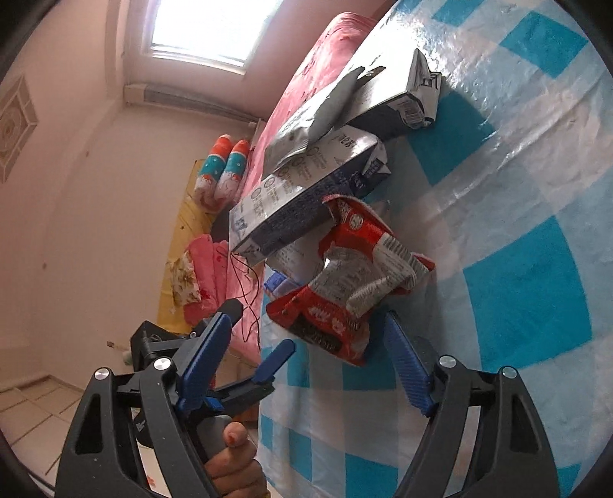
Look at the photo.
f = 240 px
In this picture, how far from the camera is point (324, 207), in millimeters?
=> 161
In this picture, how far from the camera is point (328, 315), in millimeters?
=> 143
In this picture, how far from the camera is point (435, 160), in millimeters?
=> 141
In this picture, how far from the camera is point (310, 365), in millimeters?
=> 236
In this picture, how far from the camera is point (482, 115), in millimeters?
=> 102
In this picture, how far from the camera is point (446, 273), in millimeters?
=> 122
